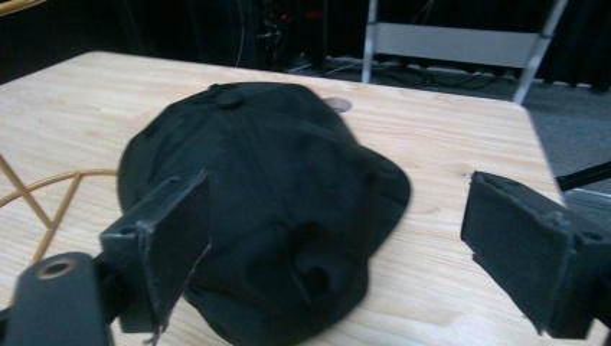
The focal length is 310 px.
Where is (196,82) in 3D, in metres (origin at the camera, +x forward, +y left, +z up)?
(0.515, 0.178, 0.148)

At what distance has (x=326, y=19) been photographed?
1630mm

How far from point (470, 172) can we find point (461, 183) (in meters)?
0.024

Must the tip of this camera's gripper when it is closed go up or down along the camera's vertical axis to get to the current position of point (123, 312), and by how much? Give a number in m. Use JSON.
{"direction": "down", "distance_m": 0.023}

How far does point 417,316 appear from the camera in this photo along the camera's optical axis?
0.682 ft

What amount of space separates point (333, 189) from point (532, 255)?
0.368ft

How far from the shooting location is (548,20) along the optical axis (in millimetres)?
1288

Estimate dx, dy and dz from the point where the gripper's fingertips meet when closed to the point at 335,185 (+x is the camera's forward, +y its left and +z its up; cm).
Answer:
(6.3, -0.8, 0.0)

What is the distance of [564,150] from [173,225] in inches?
68.15

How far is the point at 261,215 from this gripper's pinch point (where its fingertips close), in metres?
0.049

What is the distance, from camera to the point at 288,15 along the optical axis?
72.39 inches

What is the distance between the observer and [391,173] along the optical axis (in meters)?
0.313

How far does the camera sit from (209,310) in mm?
167

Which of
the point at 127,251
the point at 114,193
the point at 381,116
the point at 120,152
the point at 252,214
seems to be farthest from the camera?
the point at 381,116

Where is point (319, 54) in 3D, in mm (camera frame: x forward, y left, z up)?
(1798, -82, 681)

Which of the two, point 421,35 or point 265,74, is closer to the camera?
point 265,74

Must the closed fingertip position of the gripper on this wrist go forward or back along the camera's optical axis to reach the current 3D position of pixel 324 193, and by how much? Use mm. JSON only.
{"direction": "forward", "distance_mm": 59}

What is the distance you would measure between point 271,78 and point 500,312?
1.439 feet

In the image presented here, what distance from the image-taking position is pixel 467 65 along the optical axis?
6.376 feet

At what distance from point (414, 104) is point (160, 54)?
148.2cm

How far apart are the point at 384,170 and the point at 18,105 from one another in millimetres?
539

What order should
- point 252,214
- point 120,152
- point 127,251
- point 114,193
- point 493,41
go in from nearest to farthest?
point 127,251 < point 252,214 < point 114,193 < point 120,152 < point 493,41

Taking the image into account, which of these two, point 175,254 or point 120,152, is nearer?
point 175,254

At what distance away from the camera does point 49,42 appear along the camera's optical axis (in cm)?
128.8

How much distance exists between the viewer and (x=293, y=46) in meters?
2.036

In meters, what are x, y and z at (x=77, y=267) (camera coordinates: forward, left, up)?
(0.058, 0.042, -0.018)
